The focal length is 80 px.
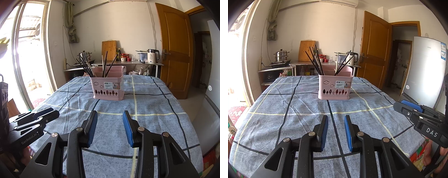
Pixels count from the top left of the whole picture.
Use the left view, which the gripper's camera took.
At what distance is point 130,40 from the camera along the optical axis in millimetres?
1457

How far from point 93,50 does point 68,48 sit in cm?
58.3

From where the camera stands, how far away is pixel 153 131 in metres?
0.21

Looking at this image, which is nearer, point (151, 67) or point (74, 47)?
point (151, 67)

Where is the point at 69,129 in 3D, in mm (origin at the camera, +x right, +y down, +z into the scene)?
(-136, 129, 243)

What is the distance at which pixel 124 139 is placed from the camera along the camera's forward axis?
0.670 feet

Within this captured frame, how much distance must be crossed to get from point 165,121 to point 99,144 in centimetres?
22.6

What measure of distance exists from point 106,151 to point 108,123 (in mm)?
100

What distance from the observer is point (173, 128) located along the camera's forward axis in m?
0.20

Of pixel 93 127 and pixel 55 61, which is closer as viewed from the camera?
pixel 93 127

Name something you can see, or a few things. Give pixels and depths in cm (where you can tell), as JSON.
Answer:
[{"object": "glass door", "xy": [27, 61]}, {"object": "wooden door", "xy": [174, 54], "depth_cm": 105.5}, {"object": "kettle", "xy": [152, 56], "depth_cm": 110.9}, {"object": "side counter", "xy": [126, 63], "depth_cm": 126.8}, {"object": "cutting board", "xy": [109, 50]}]

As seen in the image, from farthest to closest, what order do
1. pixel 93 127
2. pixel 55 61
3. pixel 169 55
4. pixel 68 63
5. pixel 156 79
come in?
pixel 68 63, pixel 55 61, pixel 169 55, pixel 156 79, pixel 93 127

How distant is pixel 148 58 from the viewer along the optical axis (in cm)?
120.4

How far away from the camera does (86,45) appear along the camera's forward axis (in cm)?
167.9

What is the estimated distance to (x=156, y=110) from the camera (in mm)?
290

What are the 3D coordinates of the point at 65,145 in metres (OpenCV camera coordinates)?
(-0.043, 0.053, 0.063)

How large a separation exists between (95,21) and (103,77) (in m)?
1.86

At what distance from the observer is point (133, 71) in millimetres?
1681
